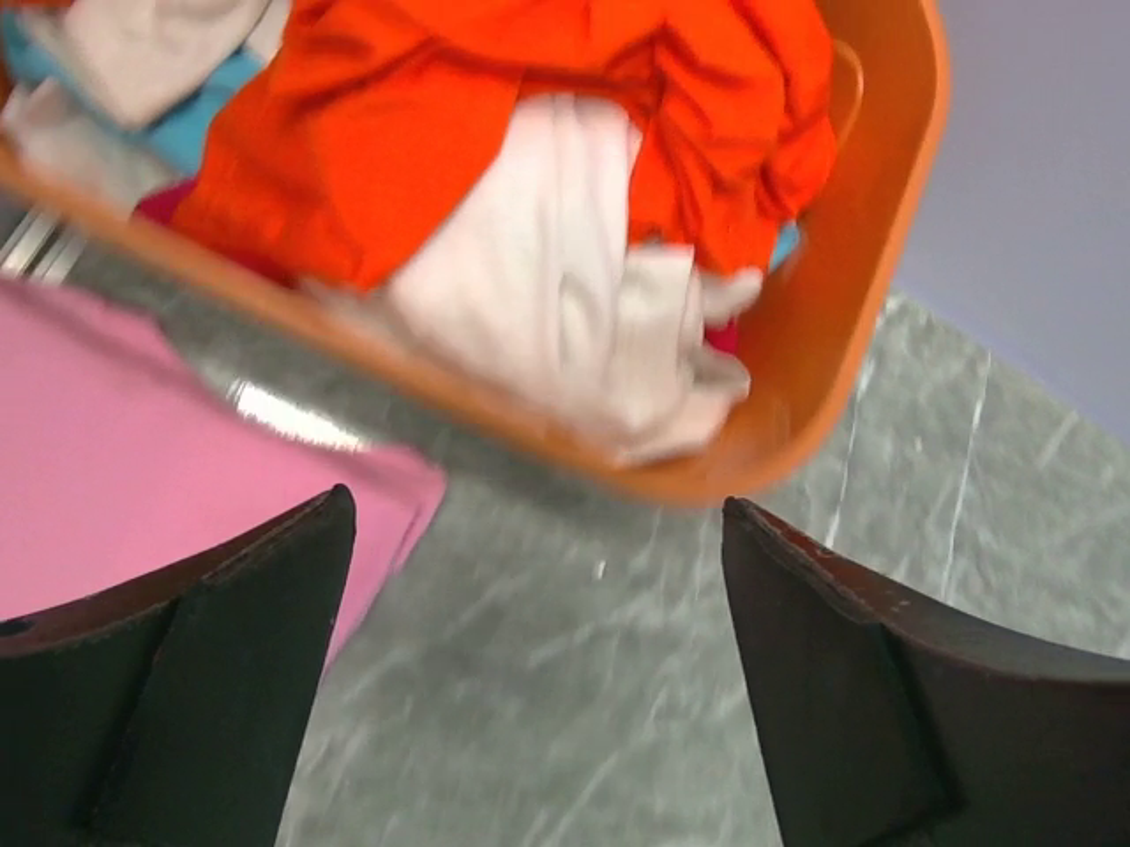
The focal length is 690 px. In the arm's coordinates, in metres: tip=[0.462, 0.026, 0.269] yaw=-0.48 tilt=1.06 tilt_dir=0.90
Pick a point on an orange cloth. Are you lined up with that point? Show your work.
Orange cloth: pixel (346, 150)
Going straight down, the gripper lands at: (418, 521)
Error right in the image ≈ -0.046 m
Error up in the image ≈ 0.131 m
Image right, in the arm's axes = (cos(yaw), sin(yaw)) = (cos(-0.48), sin(-0.48)) = (0.887, -0.462)
Image up, in the arm's axes = (-sin(yaw), cos(yaw)) = (0.462, 0.887)
Move = error right · image right + error up · image up = -0.046 · (0.887, -0.462) + 0.131 · (0.462, 0.887) = (0.020, 0.137) m
Target = tip + move = (0.462, 0.026) + (0.020, 0.137) = (0.482, 0.163) m
Distance to move = √(0.020² + 0.137²) = 0.138 m
Lined up (within 0.02 m)? 0.138 ≥ 0.02, so no
